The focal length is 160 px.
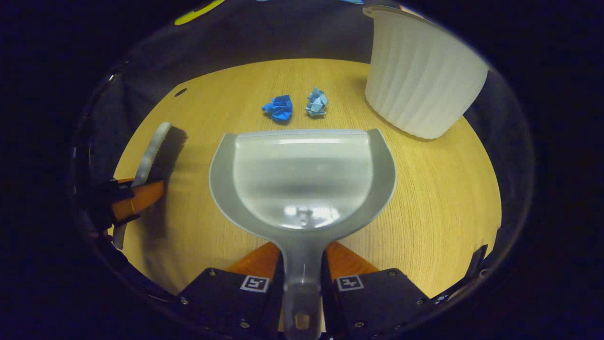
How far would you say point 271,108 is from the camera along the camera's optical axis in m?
0.215

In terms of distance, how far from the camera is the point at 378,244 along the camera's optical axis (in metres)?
0.143

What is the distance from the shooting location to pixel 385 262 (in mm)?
131

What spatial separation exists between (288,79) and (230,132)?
0.199 metres

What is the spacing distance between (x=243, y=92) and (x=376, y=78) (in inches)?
10.50

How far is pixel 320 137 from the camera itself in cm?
17.9

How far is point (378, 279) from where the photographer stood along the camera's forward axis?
0.058 meters

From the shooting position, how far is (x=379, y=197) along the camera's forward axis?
0.137 meters

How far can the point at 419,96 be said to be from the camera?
13.7 cm

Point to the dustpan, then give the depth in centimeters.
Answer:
(302, 179), 16.7 centimeters

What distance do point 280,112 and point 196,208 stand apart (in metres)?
0.197

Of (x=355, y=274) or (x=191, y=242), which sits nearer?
(x=355, y=274)

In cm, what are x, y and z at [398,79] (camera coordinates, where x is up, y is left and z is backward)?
(14.1, -13.0, -14.3)

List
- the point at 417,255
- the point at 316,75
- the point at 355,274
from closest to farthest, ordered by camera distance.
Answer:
the point at 355,274, the point at 417,255, the point at 316,75

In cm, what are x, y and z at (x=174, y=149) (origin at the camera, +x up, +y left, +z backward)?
(4.6, 24.0, -21.2)

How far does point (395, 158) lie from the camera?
0.195 metres

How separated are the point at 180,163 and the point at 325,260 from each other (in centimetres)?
26.0

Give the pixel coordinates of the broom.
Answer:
[153,153]

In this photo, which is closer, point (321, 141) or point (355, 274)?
point (355, 274)

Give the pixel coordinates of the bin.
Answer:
[420,85]
